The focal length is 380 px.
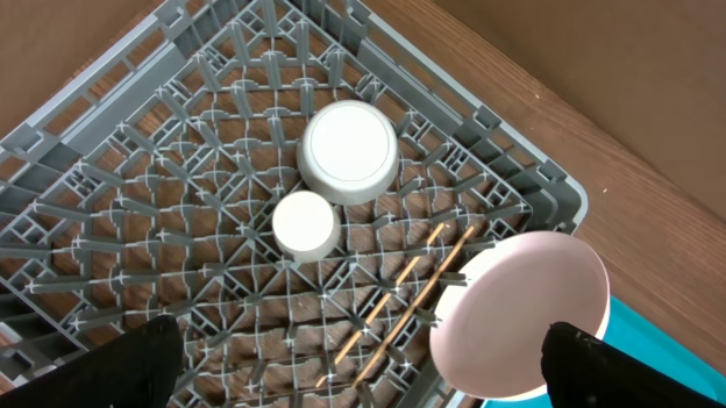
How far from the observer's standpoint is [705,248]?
545 millimetres

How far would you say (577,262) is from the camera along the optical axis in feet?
1.151

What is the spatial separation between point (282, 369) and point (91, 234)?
0.877 feet

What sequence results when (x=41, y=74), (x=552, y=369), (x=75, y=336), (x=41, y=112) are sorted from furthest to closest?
(x=41, y=74) → (x=75, y=336) → (x=41, y=112) → (x=552, y=369)

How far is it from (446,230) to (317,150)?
199mm

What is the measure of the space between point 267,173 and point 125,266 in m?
0.192

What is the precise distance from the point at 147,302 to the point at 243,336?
0.115 metres

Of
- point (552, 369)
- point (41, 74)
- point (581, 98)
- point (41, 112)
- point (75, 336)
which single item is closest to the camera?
point (552, 369)

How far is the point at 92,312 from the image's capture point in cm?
40.9

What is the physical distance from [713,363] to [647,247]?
178 millimetres

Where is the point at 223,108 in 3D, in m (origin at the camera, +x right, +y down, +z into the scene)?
(-0.175, -0.120, 0.475)

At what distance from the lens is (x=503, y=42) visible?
54.1 cm

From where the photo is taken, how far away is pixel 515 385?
0.303 metres

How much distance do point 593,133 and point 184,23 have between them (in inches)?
22.25

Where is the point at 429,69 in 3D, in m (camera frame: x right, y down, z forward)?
(0.075, -0.152, 0.424)

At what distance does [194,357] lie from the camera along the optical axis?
1.364 ft

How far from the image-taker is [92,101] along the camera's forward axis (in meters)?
0.388

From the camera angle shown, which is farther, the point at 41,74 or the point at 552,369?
the point at 41,74

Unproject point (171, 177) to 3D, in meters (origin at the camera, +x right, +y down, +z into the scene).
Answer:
(-0.229, -0.032, 0.451)

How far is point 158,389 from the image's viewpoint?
8.6cm

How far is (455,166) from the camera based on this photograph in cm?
50.1
